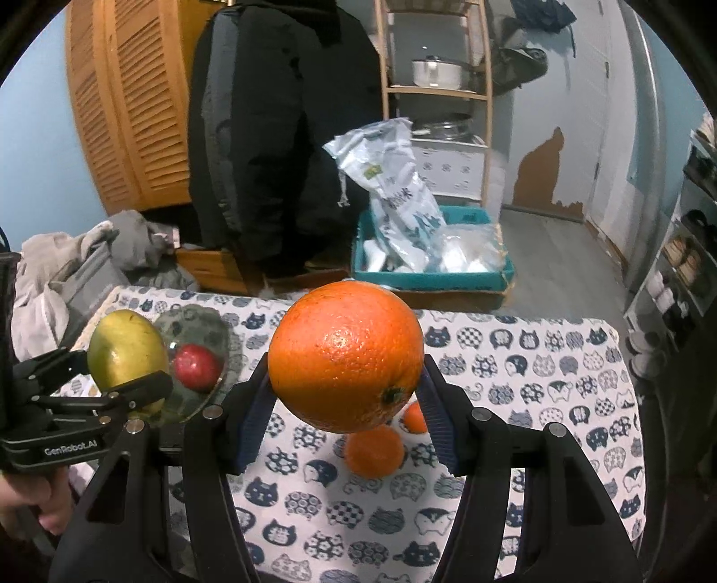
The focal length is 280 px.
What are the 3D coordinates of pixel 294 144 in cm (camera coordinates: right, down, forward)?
(-11.7, -32.9, 55.7)

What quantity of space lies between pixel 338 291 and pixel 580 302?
1261 millimetres

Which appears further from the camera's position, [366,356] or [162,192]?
[162,192]

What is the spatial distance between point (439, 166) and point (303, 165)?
1.197ft

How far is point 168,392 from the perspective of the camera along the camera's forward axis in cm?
14.8

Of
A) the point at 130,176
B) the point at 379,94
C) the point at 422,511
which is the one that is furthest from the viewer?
the point at 130,176

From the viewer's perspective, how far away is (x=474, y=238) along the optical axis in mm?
537

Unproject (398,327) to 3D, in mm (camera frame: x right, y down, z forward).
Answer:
(17, 12, 89)

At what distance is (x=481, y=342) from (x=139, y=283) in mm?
1063

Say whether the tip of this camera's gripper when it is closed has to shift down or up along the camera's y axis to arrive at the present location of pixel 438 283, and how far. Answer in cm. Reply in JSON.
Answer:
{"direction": "up", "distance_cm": 5.1}

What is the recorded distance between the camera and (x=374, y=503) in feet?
0.80

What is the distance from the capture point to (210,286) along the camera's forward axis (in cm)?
104.6

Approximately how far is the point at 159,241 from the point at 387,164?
837mm

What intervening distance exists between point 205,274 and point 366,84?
0.89m

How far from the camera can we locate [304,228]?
733 millimetres

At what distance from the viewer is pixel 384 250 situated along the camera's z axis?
25.35 inches

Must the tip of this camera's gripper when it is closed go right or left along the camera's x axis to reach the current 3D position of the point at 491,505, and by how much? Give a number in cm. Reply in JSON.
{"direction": "right", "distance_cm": 3.0}

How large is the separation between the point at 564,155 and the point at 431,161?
1.21 m

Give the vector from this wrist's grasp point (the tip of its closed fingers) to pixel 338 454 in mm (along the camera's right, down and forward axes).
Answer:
(-11, 163, 166)

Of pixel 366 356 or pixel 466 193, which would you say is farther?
pixel 466 193

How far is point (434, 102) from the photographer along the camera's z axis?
77.3cm

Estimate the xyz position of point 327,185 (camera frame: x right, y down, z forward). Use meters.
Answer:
(-0.046, -0.250, 0.630)

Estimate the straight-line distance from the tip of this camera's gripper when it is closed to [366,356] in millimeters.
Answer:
49

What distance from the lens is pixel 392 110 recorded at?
669mm

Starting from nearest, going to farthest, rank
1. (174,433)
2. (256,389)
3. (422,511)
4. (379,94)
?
1. (174,433)
2. (256,389)
3. (422,511)
4. (379,94)

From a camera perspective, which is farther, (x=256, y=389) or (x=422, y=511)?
(x=422, y=511)

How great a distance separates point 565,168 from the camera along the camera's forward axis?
3.753 feet
